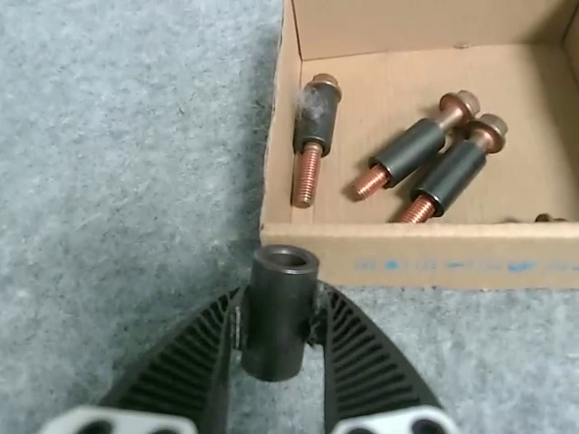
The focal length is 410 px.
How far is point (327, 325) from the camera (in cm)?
10.7
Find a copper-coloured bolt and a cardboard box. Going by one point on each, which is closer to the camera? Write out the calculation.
Copper-coloured bolt: at (422, 139), depth ~ 18.4 cm
Cardboard box: at (394, 53), depth ~ 23.4 cm
Depths: 18.4 < 23.4
Answer: copper-coloured bolt
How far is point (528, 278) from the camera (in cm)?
15.4
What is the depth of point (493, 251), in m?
0.134
